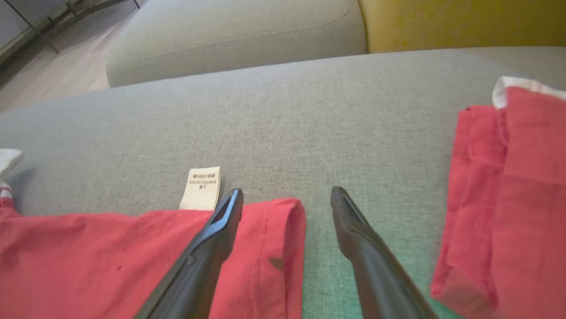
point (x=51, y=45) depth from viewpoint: 63.5 in
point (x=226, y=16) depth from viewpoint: 15.6 in
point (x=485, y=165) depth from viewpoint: 4.2 in
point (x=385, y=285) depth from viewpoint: 2.5 in
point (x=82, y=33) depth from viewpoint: 64.5 in
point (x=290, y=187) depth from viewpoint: 5.8 in
